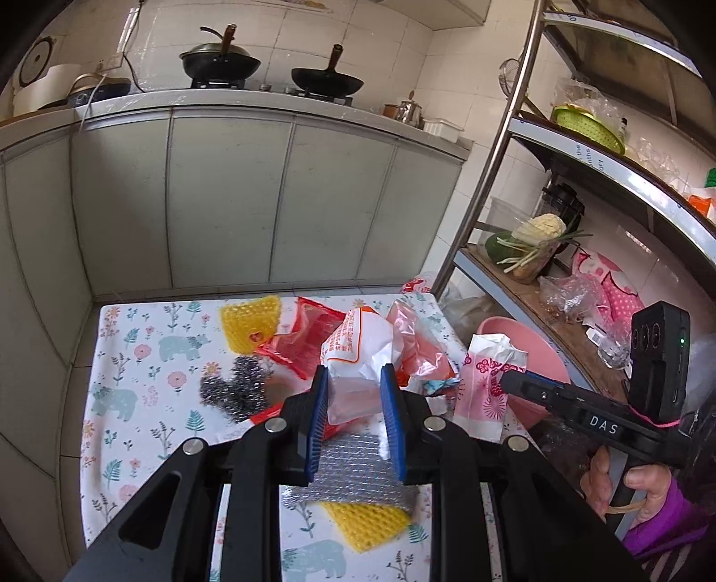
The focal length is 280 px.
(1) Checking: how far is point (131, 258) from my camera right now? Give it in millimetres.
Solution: 728 mm
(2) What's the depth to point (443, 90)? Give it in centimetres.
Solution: 106.9 cm
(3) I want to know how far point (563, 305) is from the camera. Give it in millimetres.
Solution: 477 mm
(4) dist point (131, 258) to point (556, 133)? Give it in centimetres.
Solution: 128.9 cm
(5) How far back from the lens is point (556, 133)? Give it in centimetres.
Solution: 39.1 cm
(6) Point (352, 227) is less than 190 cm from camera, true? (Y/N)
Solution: Y
